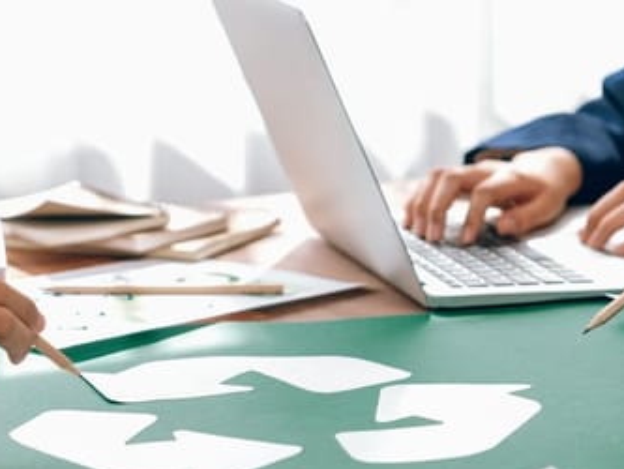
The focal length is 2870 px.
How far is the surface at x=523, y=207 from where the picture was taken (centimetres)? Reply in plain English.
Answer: In camera coordinates, the surface at x=523, y=207 has a depth of 222.2 cm.
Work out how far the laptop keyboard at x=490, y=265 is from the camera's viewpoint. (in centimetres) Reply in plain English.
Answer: From where the picture was taken, the laptop keyboard at x=490, y=265 is about 207.3 cm away.
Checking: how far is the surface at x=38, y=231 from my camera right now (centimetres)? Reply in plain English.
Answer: Looking through the camera, the surface at x=38, y=231 is about 217.2 cm away.
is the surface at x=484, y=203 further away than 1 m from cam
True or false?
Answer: true
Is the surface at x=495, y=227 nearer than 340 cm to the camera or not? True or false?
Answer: true
